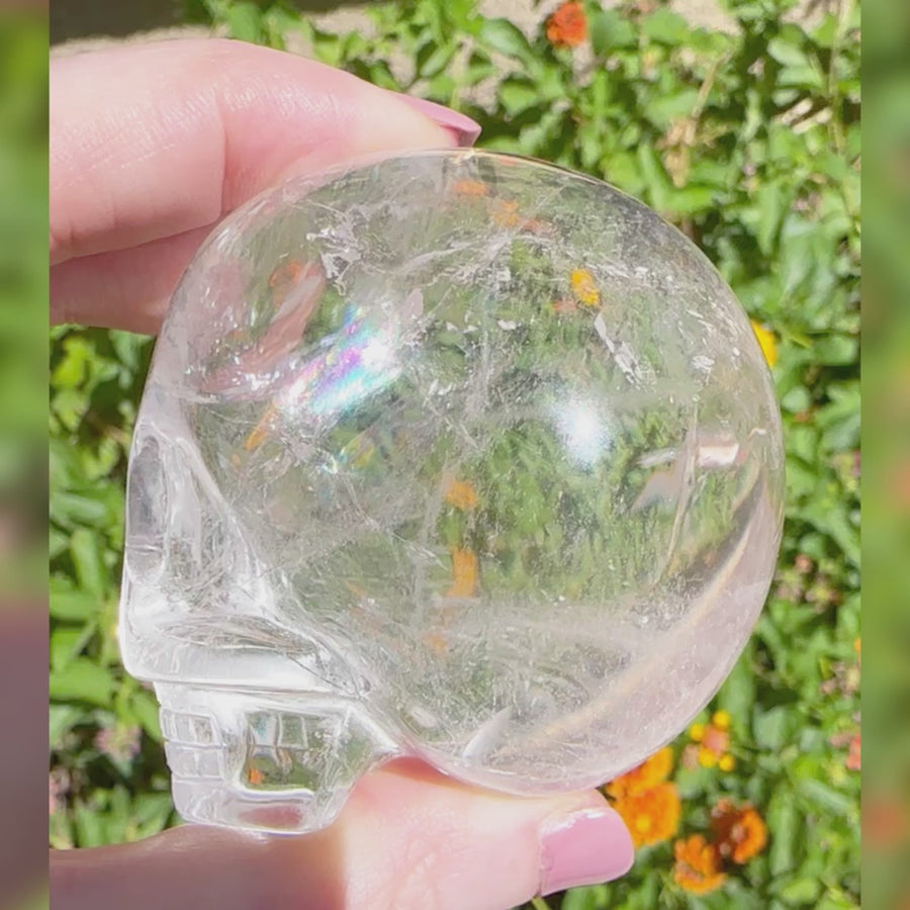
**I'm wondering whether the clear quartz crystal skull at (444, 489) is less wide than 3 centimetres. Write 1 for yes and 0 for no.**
0

